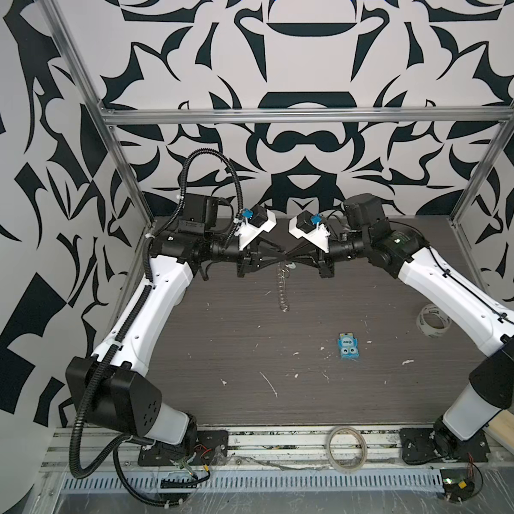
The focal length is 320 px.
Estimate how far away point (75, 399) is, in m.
0.431
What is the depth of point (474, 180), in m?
1.122
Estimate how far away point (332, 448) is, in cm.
75.8
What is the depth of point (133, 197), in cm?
115.9
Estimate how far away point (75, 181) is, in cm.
84.8
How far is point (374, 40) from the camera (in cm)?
81.4
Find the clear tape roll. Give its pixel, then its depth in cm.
(363, 439), 76.2 cm
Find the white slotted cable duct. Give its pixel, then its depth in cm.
(223, 480), 71.6 cm
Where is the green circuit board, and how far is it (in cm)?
(458, 485), 71.7 cm
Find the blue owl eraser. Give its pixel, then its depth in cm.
(349, 345), 89.9 cm
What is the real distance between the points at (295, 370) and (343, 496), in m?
0.290
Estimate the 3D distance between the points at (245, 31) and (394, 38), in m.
0.369
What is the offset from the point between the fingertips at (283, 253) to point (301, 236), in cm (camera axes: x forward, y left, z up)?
-8.0, -3.5, 3.3
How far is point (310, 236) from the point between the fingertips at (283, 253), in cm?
10.3
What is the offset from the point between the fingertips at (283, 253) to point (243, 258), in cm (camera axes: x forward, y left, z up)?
-8.6, 7.5, -0.7
